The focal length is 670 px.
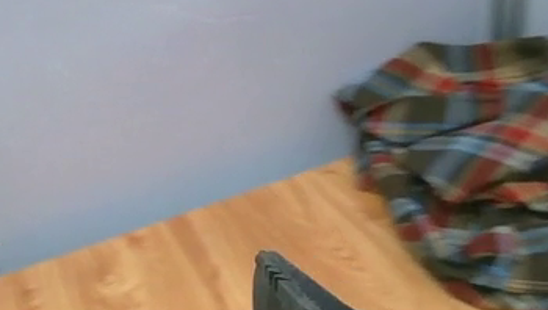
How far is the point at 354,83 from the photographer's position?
794 mm

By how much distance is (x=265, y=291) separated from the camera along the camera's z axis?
13.7 centimetres

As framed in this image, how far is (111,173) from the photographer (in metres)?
0.706

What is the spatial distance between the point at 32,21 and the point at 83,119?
0.114m

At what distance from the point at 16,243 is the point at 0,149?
0.112 m

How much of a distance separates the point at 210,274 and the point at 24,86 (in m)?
0.256

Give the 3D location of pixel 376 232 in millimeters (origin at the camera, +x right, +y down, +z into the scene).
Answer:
(91, 72, 649)

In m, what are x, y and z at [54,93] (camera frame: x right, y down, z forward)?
(-0.218, -0.062, 0.644)

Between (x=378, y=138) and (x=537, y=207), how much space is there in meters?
0.176

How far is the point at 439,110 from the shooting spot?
0.706m

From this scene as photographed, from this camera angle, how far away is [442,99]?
0.712 m

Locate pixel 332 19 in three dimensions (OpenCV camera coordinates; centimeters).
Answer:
(5.8, -14.4, 74.9)

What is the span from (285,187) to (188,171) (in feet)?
0.353

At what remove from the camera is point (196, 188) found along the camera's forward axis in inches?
29.86

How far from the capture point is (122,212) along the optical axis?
0.730 m

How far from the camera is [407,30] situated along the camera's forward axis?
0.797 m

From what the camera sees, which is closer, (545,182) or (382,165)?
(545,182)

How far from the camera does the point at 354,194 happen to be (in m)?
0.708

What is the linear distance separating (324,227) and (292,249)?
44 mm
